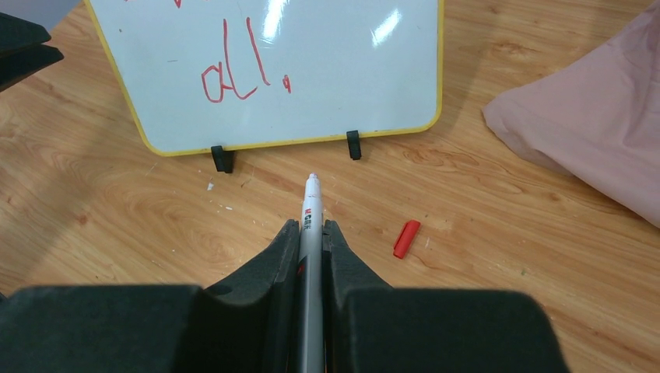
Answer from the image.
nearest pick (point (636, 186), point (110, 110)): point (636, 186)
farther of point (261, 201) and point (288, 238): point (261, 201)
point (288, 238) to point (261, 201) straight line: 11.1 inches
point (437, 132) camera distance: 15.4 inches
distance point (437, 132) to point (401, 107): 2.6 inches
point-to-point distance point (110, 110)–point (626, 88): 25.2 inches
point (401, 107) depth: 14.0 inches
